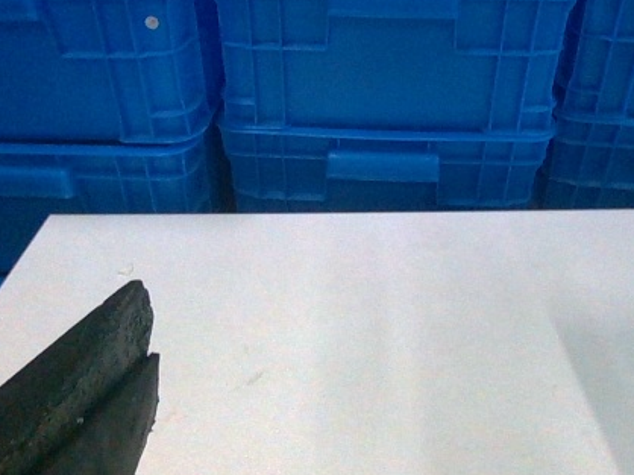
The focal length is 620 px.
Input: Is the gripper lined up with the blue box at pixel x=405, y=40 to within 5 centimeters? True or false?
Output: False.
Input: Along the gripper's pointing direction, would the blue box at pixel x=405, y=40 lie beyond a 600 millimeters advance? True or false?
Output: False.
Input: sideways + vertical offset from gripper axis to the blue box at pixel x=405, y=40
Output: Right: 3.8 centimeters, then down: 11.3 centimeters.
